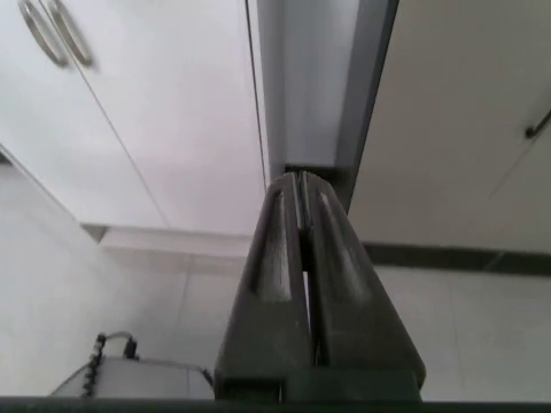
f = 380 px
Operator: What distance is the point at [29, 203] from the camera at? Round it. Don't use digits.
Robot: one hundred twelve centimetres
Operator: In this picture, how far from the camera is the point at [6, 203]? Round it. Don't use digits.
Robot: one hundred twelve centimetres
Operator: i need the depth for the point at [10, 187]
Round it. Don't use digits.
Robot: one hundred fourteen centimetres
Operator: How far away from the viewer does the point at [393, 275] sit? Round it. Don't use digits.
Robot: one hundred four centimetres
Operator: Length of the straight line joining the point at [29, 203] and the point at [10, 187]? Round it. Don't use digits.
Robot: nine centimetres
